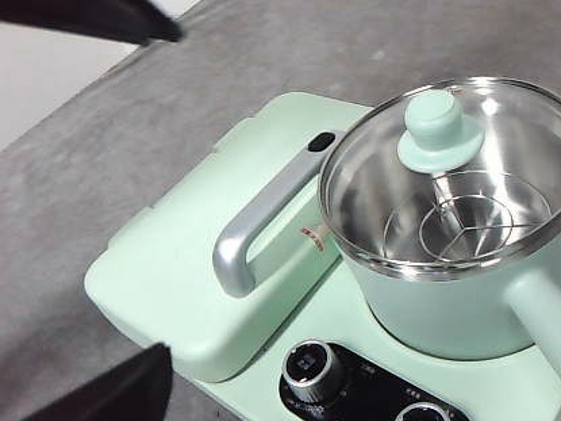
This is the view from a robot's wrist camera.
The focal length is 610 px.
**Am I, at my fingertips, closer than 100mm to the knob near [312, 371]? Answer yes or no.**
No

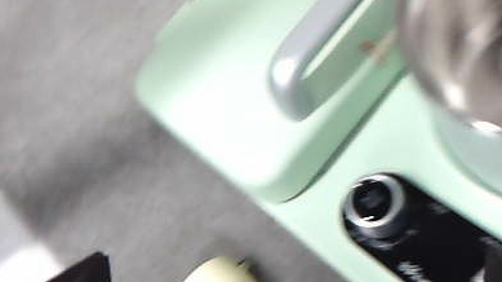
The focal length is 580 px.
**Am I, at my fingertips, closer than 500mm to the knob near [377, 212]? Answer yes or no.**
Yes

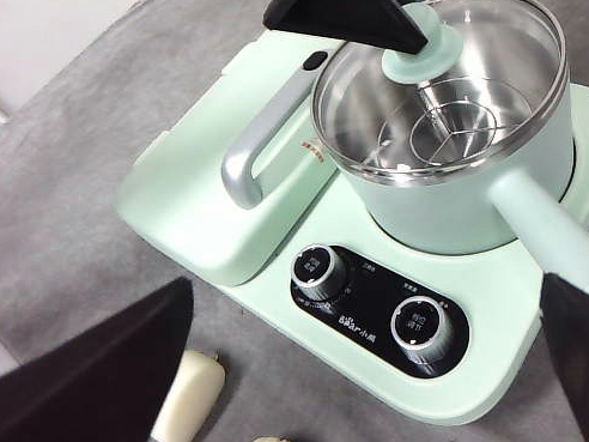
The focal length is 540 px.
**Am I, at my fingertips, closer than 100mm to the knob near [317, 272]? Answer yes or no.**
No

